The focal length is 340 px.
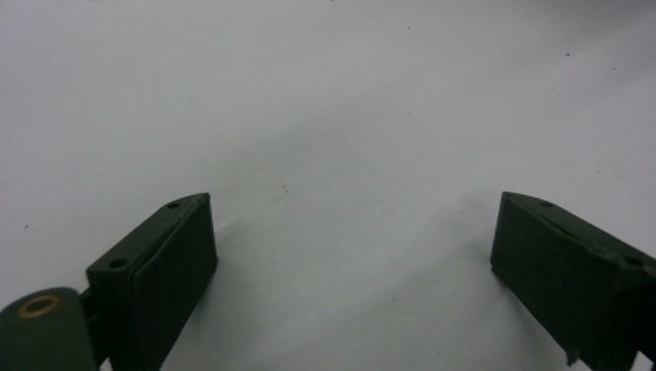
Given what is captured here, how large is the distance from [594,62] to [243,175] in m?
0.160

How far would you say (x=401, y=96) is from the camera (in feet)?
0.449

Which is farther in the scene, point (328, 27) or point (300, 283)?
point (328, 27)

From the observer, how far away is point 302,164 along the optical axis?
0.120 meters

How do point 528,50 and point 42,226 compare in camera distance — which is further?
point 528,50

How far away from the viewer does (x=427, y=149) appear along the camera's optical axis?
12.5 cm

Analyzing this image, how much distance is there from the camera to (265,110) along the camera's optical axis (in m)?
0.132

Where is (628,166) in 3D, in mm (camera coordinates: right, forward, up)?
(110, 122, 7)

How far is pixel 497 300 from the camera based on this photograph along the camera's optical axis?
0.326 feet

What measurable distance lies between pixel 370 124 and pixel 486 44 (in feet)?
0.242

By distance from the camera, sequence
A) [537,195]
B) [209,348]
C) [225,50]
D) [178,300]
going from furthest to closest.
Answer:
1. [225,50]
2. [537,195]
3. [209,348]
4. [178,300]

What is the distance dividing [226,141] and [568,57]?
153 mm

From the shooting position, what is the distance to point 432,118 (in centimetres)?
13.2

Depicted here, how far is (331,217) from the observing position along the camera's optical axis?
11.1 cm

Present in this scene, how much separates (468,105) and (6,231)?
0.551 feet

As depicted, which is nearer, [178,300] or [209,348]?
[178,300]

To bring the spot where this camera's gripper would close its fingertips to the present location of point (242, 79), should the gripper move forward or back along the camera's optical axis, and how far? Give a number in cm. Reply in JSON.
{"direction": "forward", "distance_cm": 2.7}

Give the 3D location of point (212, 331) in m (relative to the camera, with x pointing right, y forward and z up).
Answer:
(-0.032, 0.094, -0.041)

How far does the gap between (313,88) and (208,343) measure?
0.099m

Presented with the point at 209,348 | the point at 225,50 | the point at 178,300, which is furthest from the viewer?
the point at 225,50

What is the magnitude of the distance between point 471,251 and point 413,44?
97 millimetres

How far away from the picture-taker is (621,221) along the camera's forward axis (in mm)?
111

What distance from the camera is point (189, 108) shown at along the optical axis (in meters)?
0.132

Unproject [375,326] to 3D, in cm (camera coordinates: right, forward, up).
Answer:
(1.3, 9.5, -4.0)

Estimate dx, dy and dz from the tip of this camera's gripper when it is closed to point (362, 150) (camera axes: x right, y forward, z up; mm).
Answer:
(3, 10, 20)

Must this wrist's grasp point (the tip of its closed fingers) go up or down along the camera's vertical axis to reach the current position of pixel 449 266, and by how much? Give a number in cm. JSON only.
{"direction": "down", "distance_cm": 1.8}

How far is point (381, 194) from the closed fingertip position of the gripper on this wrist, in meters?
0.010
